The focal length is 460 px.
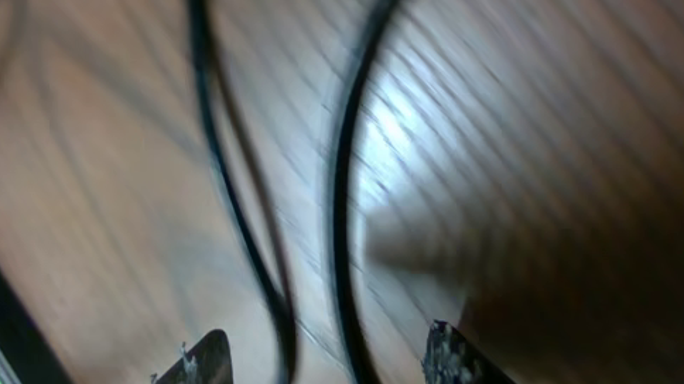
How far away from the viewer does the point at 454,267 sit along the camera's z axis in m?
0.096

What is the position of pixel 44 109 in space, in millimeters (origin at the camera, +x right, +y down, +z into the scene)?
(-112, -31, 167)

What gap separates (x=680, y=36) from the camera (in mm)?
66

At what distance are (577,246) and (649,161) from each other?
0.71 inches

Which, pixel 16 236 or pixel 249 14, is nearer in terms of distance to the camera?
pixel 249 14

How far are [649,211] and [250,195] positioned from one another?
0.284 feet

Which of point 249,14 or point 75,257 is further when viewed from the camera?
point 75,257

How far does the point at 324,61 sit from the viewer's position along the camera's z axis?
9.7cm

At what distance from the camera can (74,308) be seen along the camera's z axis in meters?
0.208

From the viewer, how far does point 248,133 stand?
115mm

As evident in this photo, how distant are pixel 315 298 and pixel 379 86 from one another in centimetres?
5.8

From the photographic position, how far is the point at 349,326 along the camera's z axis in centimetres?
11.6

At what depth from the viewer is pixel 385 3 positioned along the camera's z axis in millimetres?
87

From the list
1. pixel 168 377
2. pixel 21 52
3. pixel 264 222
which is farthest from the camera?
pixel 21 52

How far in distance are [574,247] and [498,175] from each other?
18 millimetres

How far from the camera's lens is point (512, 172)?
3.30 inches

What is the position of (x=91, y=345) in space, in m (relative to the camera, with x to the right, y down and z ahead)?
(-0.122, 0.074, 0.212)

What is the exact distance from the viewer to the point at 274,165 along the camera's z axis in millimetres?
113

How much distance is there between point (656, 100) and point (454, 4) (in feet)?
0.113

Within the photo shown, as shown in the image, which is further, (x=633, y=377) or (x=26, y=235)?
(x=26, y=235)

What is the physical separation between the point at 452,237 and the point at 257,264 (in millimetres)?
58

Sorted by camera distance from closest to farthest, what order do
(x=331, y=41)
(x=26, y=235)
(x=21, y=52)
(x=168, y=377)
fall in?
(x=168, y=377), (x=331, y=41), (x=21, y=52), (x=26, y=235)

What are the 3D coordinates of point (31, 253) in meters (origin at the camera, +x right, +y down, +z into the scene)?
(-0.153, 0.030, 0.215)
